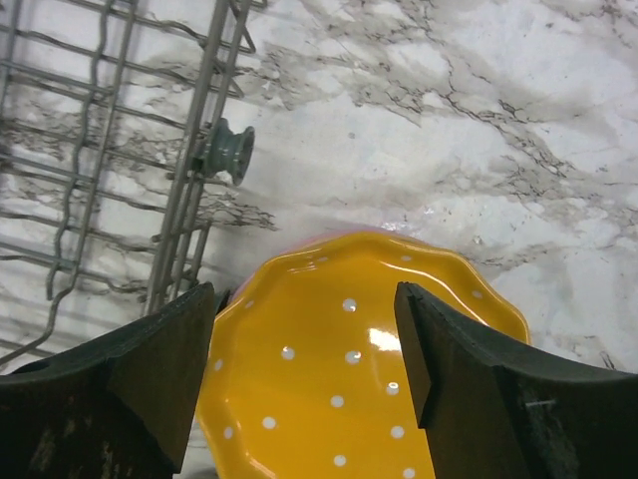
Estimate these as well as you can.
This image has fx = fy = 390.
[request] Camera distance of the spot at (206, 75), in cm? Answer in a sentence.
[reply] In this image, the depth of the spot at (206, 75) is roughly 17.4 cm.
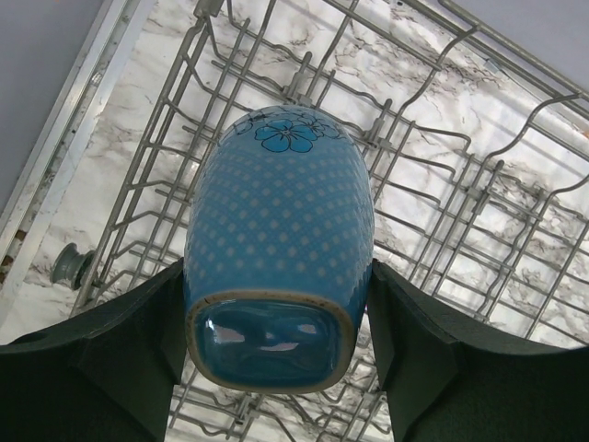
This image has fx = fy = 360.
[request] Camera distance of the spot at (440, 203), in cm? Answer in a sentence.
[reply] In this image, the depth of the spot at (440, 203) is roughly 35.7 cm.
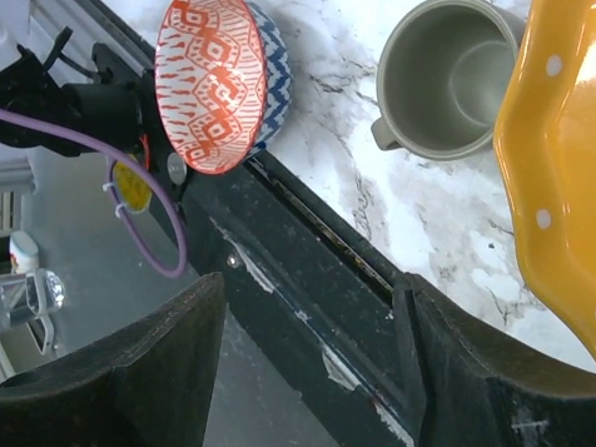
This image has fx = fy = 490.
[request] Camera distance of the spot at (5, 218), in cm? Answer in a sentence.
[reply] In this image, the depth of the spot at (5, 218) is roughly 241.0 cm.
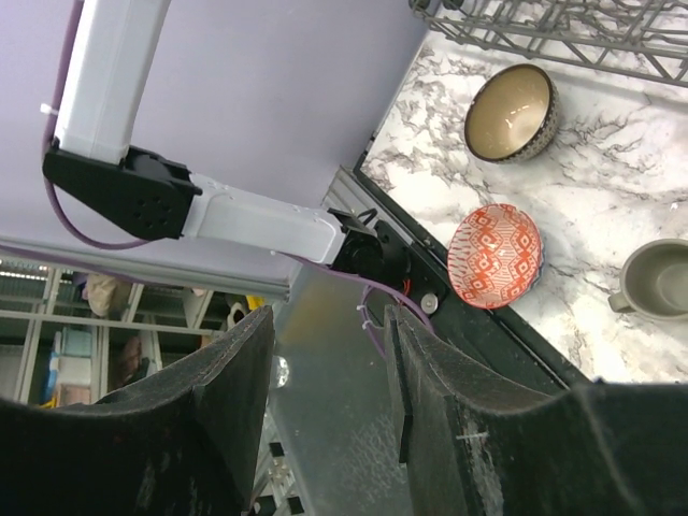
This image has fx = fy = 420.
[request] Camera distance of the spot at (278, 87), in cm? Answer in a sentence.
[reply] In this image, the depth of the spot at (278, 87) is roughly 70.7 cm.
